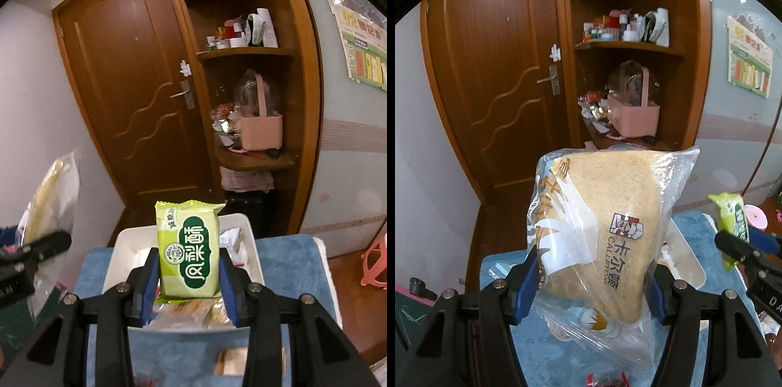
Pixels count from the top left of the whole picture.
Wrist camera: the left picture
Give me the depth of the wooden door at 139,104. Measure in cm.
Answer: approximately 106.1 centimeters
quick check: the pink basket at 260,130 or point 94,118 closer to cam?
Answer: the pink basket at 260,130
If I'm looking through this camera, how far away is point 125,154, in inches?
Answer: approximately 51.8 inches
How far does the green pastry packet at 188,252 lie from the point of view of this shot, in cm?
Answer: approximately 10.4 centimeters
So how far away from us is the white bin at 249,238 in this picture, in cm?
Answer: approximately 35.1 centimeters
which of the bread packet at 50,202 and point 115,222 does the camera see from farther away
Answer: point 115,222
